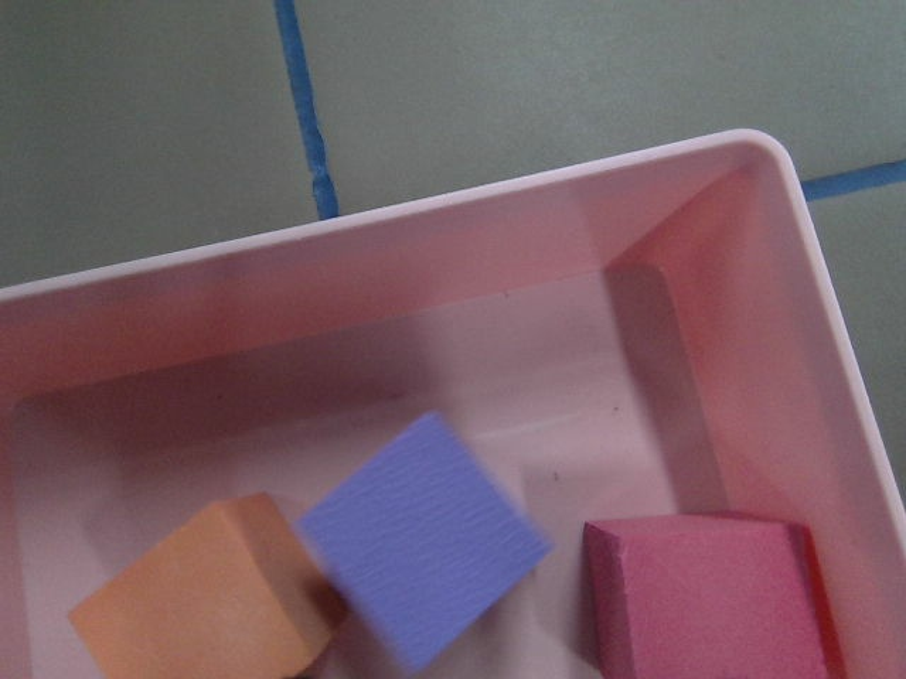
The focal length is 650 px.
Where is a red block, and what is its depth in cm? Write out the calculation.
Pixel: (708, 593)
Edges: (591, 595), (826, 595)
Apparent size = 826 - 591 = 235 px
Real size ≈ 8.6 cm
Distance from the camera = focal length × real size / apparent size = 650 × 8.6 / 235 = 23.8 cm
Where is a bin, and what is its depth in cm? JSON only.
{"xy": [425, 211], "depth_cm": 20.1}
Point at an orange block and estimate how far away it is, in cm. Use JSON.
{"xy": [197, 593], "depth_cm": 22.0}
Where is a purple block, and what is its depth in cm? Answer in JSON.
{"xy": [419, 531], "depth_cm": 21.1}
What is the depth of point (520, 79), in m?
0.321
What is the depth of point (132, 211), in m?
0.313
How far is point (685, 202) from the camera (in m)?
0.238
